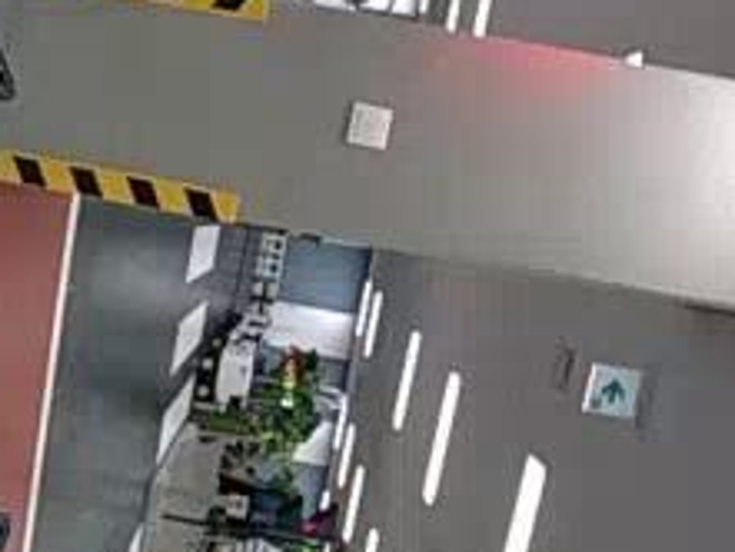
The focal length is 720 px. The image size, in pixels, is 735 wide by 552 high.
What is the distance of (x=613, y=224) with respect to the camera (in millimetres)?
2353

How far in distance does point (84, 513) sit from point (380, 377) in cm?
596.4

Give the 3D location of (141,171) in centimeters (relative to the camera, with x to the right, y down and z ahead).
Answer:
(-71.7, -33.3, 222.1)

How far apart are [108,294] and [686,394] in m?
2.972

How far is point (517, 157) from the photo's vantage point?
231.6cm

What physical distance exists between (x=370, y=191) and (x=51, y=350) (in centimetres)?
183.9

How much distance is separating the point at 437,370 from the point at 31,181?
601.7cm

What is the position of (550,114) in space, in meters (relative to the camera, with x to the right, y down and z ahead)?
(0.550, -0.494, 2.316)

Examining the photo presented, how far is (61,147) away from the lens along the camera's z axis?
219.5cm

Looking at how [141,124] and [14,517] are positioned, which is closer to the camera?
[141,124]

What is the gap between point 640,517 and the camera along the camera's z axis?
3.254 m

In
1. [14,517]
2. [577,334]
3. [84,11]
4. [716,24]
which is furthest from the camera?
[577,334]

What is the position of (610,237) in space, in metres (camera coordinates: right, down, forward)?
(0.744, -0.117, 2.355)

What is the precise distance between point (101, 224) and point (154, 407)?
2.908m

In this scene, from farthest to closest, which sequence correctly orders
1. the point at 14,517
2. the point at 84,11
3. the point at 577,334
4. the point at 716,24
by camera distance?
the point at 577,334
the point at 716,24
the point at 14,517
the point at 84,11

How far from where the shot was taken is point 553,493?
420.8cm

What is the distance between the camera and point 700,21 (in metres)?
3.654

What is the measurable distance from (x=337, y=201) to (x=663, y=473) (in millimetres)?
1919

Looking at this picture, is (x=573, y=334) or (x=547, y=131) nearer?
(x=547, y=131)

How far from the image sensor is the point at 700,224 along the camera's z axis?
7.791 ft

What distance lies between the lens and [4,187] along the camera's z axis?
248.2 cm

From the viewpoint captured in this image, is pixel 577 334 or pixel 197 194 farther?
pixel 577 334

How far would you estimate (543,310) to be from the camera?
5.000m
